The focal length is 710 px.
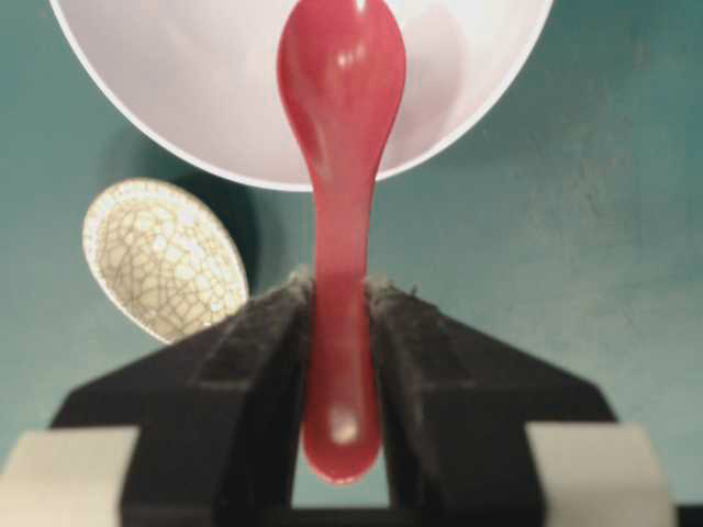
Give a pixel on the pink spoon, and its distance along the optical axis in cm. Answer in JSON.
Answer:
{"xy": [339, 164], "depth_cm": 16.7}

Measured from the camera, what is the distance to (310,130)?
17.0 cm

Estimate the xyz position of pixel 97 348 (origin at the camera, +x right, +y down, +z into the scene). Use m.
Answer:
(-0.124, 0.038, 0.354)

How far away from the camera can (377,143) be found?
6.67 inches

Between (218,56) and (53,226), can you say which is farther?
(53,226)

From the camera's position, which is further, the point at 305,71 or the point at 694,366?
the point at 694,366

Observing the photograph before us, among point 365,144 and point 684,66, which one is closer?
point 365,144

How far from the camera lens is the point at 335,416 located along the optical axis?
0.155 meters

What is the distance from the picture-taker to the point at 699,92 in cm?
26.3

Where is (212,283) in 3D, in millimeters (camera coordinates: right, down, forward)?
(-60, 5, 320)

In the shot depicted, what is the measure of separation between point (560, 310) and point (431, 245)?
0.064 metres

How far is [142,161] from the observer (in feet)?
1.005

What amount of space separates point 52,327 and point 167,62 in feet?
0.562

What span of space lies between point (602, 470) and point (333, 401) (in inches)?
3.50

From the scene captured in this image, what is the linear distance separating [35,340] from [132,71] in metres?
0.182

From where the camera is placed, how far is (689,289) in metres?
0.297

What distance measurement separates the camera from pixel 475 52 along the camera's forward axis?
0.220 m

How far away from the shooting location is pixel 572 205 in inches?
11.38
